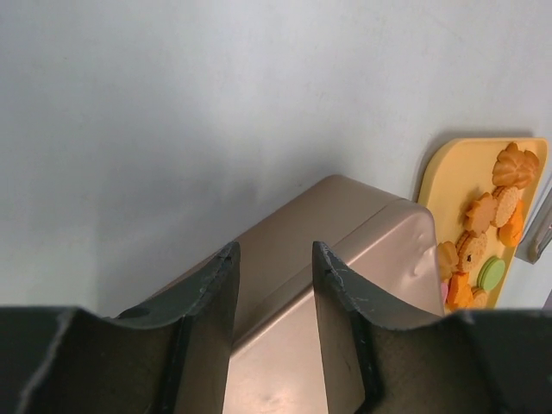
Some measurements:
Input: What's the camera depth reading for the surface at (285, 376) (millimetres)? A rough figure will do. Answer in JSON.
Output: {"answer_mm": 153}
Input: What's the camera depth reading for the surface at (471, 196) (millimetres)? A rough figure will do. Answer in JSON.
Output: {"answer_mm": 326}
Input: What's the camera depth reading for the surface at (471, 134) (millimetres)? A rough figure will do. Answer in JSON.
Output: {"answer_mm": 295}
Input: What's the camera depth reading for the surface at (356, 305) (millimetres)? A rough figure will do. Answer in JSON.
Output: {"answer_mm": 79}
Input: What's the camera depth reading for the surface at (163, 33) (millimetres)? A rough figure will do. Answer in JSON.
Output: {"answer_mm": 136}
